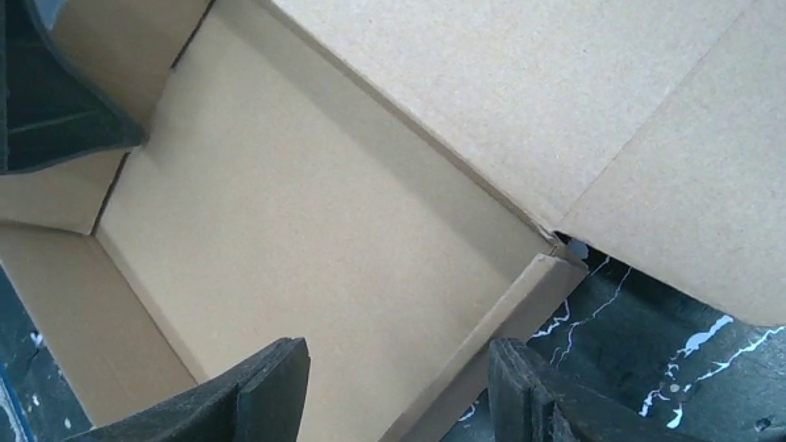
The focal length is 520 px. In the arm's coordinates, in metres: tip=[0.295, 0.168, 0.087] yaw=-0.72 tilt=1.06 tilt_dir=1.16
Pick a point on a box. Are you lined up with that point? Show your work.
Box: at (361, 172)
Where the gripper would land, going straight down: (478, 346)
Offset right in the image ≈ -0.054 m
Offset up in the image ≈ 0.079 m
Image right, in the arm's axes = (cos(yaw), sin(yaw)) = (cos(-0.72), sin(-0.72)) = (0.752, -0.659)
Image up, in the arm's axes = (-sin(yaw), cos(yaw)) = (0.659, 0.752)
Move = offset right × image right + offset up × image up = -0.054 × (0.752, -0.659) + 0.079 × (0.659, 0.752) = (0.011, 0.095) m
Target = tip + move = (0.295, 0.168) + (0.011, 0.095) = (0.306, 0.263) m
Length of the move = √(0.011² + 0.095²) = 0.096 m
Lined up (within 0.02 m)? 0.096 ≥ 0.02, so no
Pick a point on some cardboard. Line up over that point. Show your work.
Cardboard: at (653, 115)
Where the gripper would land, going straight down: (478, 346)
Offset right in the image ≈ 0.071 m
Offset up in the image ≈ 0.058 m
Image right, in the arm's axes = (cos(yaw), sin(yaw)) = (cos(-0.72), sin(-0.72)) = (0.752, -0.659)
Image up, in the arm's axes = (-sin(yaw), cos(yaw)) = (0.659, 0.752)
Move = offset right × image right + offset up × image up = 0.071 × (0.752, -0.659) + 0.058 × (0.659, 0.752) = (0.092, -0.003) m
Target = tip + move = (0.295, 0.168) + (0.092, -0.003) = (0.387, 0.165) m
Length of the move = √(0.092² + (-0.003)²) = 0.092 m
Lined up before the move (within 0.02 m)? 0.092 ≥ 0.02, so no
